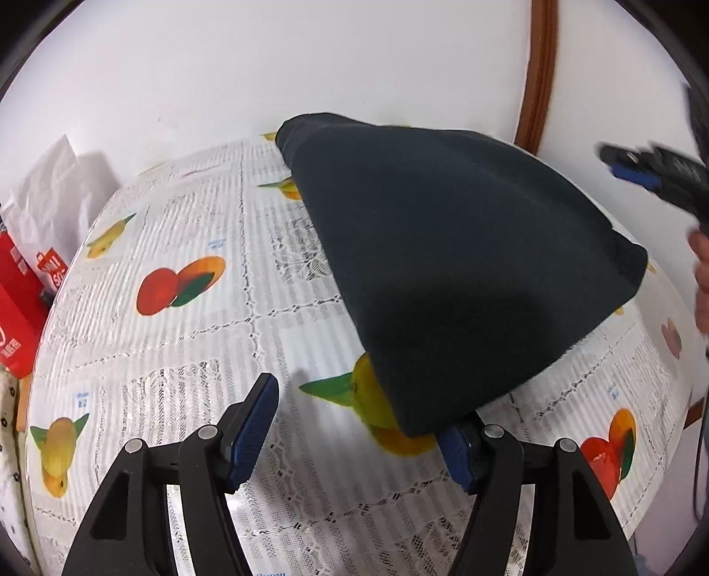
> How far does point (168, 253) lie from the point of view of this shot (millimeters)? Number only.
208
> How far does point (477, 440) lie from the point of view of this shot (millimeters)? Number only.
72
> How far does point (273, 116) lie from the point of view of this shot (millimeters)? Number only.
392
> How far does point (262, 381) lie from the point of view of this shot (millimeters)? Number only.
107
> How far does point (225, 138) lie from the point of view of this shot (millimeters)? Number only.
391
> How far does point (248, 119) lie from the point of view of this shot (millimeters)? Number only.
380
